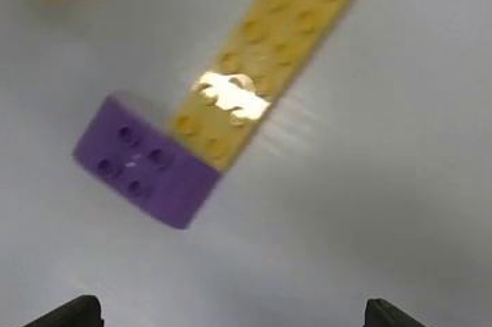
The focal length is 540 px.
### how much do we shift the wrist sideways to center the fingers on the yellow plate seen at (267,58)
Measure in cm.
right 1.2 cm

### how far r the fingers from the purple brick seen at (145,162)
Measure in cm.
approximately 10.4 cm

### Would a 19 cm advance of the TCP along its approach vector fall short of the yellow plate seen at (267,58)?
nope

